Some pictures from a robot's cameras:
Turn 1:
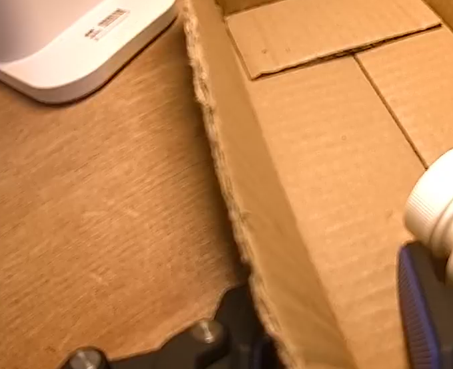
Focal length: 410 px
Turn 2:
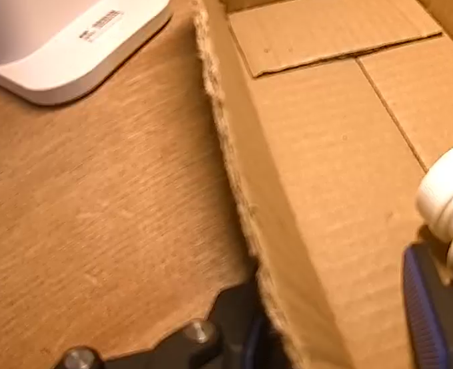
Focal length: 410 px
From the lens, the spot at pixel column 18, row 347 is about 12 centimetres away.
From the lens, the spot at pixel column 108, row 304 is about 13 centimetres away.
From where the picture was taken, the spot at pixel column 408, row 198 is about 14 centimetres away.
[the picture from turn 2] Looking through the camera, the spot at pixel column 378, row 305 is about 12 centimetres away.
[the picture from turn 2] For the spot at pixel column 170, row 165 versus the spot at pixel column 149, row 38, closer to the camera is the spot at pixel column 170, row 165.
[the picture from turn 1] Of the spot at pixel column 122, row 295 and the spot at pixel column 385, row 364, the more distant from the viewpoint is the spot at pixel column 122, row 295.
